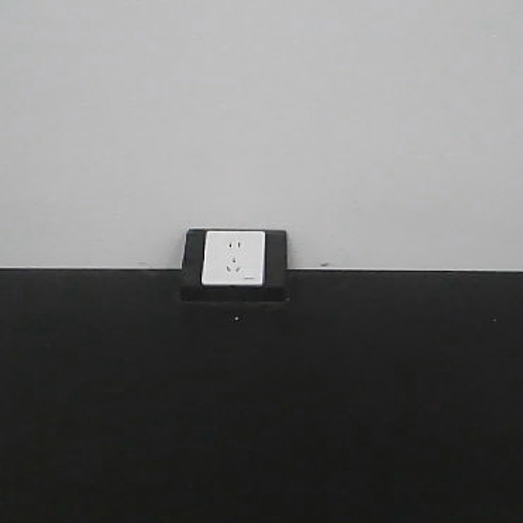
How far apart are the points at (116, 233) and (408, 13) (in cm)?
51.7
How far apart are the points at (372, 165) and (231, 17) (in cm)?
27.9
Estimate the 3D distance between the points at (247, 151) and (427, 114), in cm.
25.4
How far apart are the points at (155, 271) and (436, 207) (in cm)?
42.8
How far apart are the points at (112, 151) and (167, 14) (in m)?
0.20
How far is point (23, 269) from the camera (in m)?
1.05
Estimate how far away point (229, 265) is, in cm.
97.1
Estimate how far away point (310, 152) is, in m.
0.98
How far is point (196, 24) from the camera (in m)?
0.90
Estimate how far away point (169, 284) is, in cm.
102.4
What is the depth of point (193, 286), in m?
0.96
